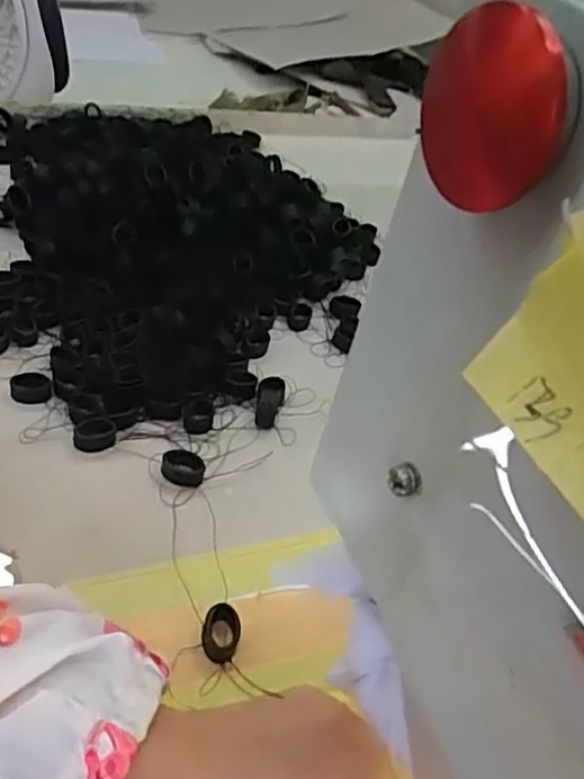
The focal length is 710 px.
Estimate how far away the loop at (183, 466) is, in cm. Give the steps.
Endpoints: (160, 468), (205, 468)
Physical span ≈ 2.2 cm
Apparent span = 205 − 160 = 45 px
Depth = focal length × physical span ÷ apparent span = 710 × 2.2 ÷ 45 = 34.7 cm
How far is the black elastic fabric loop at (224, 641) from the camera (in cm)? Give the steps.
Endpoints: (229, 603), (211, 662)
Physical span ≈ 2.4 cm
Apparent span = √((229 − 211)² + (662 − 603)²) = 62 px
Depth = focal length × physical span ÷ apparent span = 710 × 2.4 ÷ 62 = 27.5 cm
